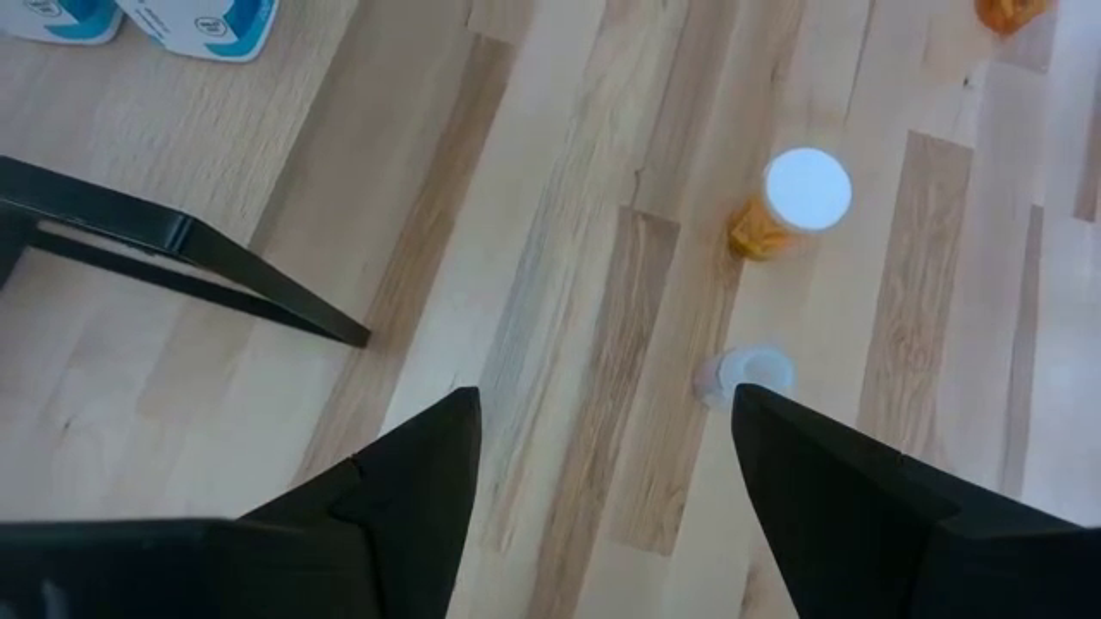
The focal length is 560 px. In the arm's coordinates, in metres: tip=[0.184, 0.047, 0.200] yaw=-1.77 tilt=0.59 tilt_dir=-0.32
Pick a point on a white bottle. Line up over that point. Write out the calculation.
White bottle: pixel (71, 28)
Spot straight below the gripper: (546, 439)
Offset right in the image ~ -0.158 m
Offset up in the image ~ 0.123 m
Image right, in the arm's axes = (cos(yaw), sin(yaw)) = (cos(-1.77), sin(-1.77)) = (-0.198, -0.980)
Image up, in the arm's axes = (-sin(yaw), cos(yaw)) = (0.980, -0.198)
Move = offset right * image right + offset up * image up = -0.158 * (-0.198, -0.980) + 0.123 * (0.980, -0.198) = (0.152, 0.130) m
New position = tip + move = (0.184, 0.047) + (0.152, 0.130) = (0.336, 0.177) m
Distance to move = sqrt(0.152**2 + 0.130**2) = 0.200 m
Lined up already (within 0.02 m)? 0.200 >= 0.02, so no
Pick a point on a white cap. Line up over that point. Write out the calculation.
White cap: pixel (809, 186)
Spot straight below the gripper: (546, 439)
Offset right in the image ~ 0.132 m
Offset up in the image ~ 0.124 m
Image right, in the arm's axes = (cos(yaw), sin(yaw)) = (cos(-1.77), sin(-1.77)) = (-0.198, -0.980)
Image up, in the arm's axes = (-sin(yaw), cos(yaw)) = (0.980, -0.198)
Move = offset right * image right + offset up * image up = 0.132 * (-0.198, -0.980) + 0.124 * (0.980, -0.198) = (0.095, -0.154) m
New position = tip + move = (0.184, 0.047) + (0.095, -0.154) = (0.279, -0.107) m
Distance to move = sqrt(0.095**2 + (-0.154)**2) = 0.181 m
Lined up already (within 0.02 m)? 0.181 >= 0.02, so no
